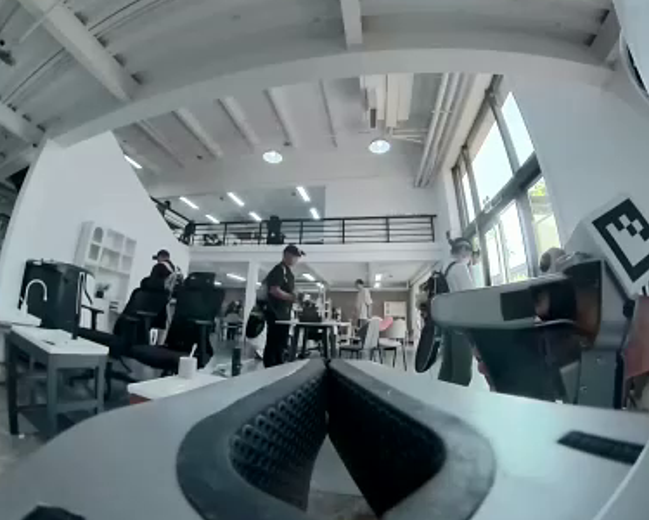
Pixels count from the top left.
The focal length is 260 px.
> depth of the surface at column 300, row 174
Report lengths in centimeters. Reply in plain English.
From the viewpoint of this photo, the surface at column 300, row 174 is 777.7 cm away.
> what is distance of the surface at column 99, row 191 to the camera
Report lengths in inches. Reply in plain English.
In camera coordinates, the surface at column 99, row 191 has a depth of 131.0 in.
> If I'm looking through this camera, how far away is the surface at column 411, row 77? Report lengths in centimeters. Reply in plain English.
The distance from the camera to the surface at column 411, row 77 is 416.2 cm.
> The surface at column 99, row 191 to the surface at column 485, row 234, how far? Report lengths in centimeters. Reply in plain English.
The estimated distance from the surface at column 485, row 234 to the surface at column 99, row 191 is 701.9 cm.
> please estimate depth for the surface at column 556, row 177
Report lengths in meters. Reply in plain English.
Seen from the camera, the surface at column 556, row 177 lies at a depth of 2.084 m.
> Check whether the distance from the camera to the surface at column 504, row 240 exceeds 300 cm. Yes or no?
Yes
